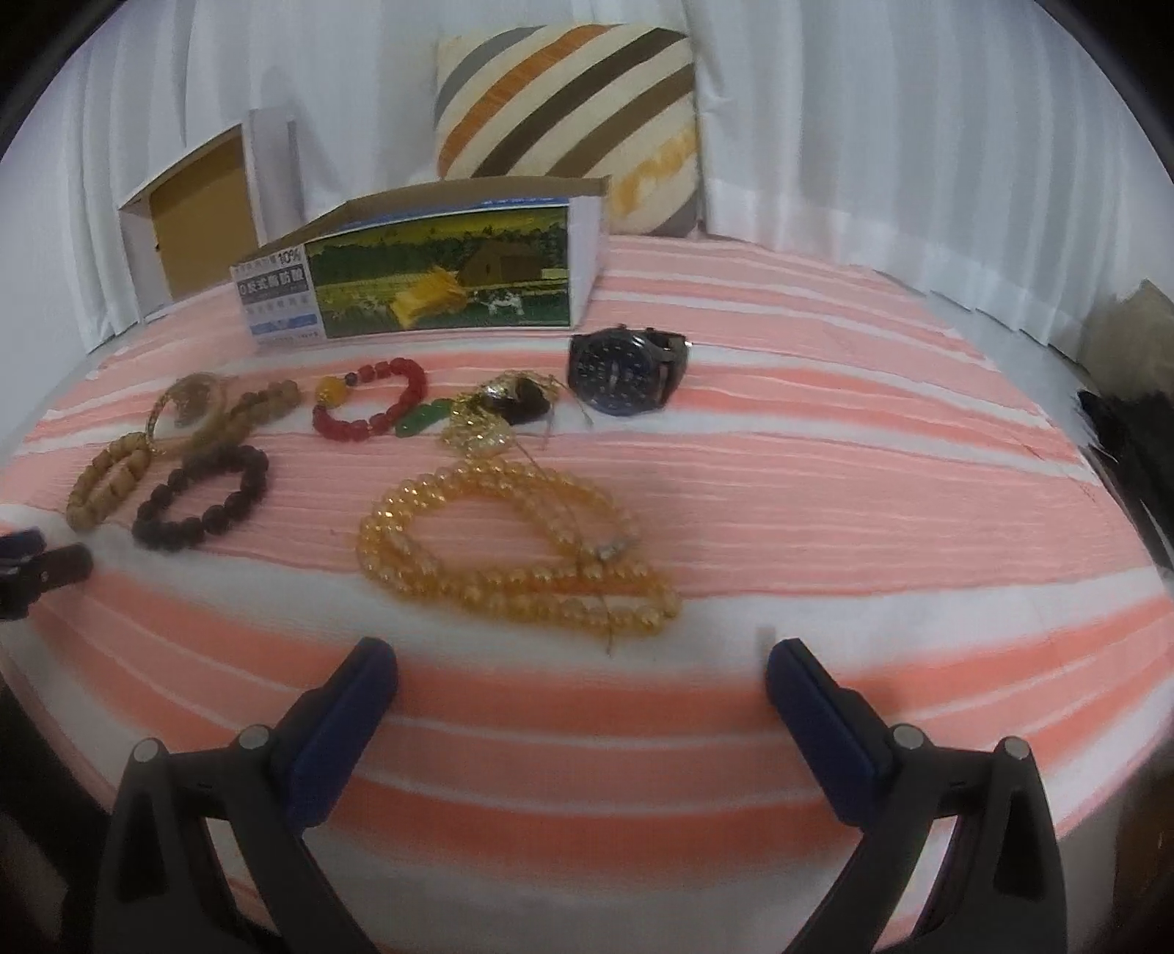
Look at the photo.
(1) If I tell someone standing where the camera is to look left of the watch to find the yellow bead at column 332, row 389, is that correct advice? Return JSON.
Solution: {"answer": "yes"}
(2) If the yellow bead at column 332, row 389 were spun around to face directly toward the watch, which side of the picture would it be facing, left or right? Return JSON.
Solution: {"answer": "right"}
